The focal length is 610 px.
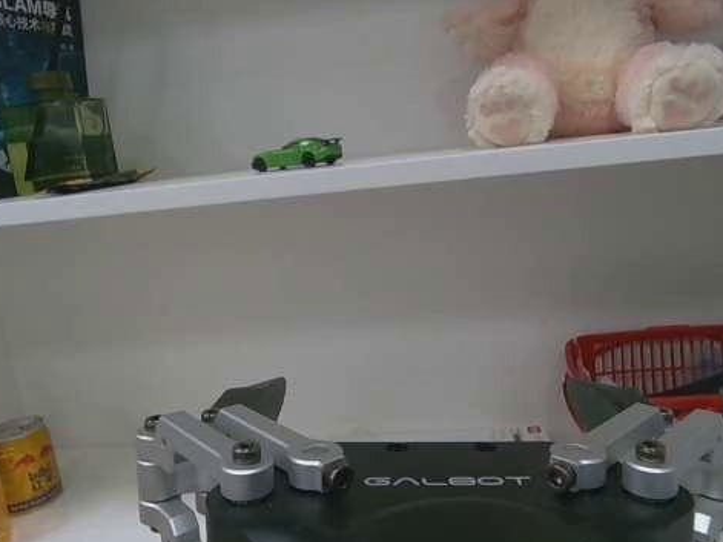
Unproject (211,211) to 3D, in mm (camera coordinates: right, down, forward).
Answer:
(-179, -72, 733)

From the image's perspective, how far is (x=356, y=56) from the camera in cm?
66.2

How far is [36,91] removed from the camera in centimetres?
60.2

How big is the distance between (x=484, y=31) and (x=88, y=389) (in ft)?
2.181

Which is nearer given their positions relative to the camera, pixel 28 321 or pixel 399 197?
pixel 399 197

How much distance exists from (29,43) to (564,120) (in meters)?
0.551

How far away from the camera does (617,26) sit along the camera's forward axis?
1.598 ft

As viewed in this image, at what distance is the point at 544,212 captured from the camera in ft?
2.191

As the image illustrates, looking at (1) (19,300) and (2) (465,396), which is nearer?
(2) (465,396)

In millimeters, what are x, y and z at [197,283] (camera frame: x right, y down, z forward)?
(-201, 15, 758)

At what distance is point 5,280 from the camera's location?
80.3 cm

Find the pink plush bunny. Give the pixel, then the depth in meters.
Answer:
(602, 13), 0.490 meters

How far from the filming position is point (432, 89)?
0.657 m

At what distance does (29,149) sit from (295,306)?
0.326 m

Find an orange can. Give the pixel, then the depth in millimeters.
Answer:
(28, 461), 685 millimeters

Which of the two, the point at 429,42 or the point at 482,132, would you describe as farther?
the point at 429,42

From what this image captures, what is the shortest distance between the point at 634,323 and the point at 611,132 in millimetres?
268

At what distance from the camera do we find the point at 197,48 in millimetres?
690

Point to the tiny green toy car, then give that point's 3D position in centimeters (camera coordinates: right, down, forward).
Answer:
(298, 154), at (-5.2, -9.8, 50.6)

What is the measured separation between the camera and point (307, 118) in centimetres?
68.8
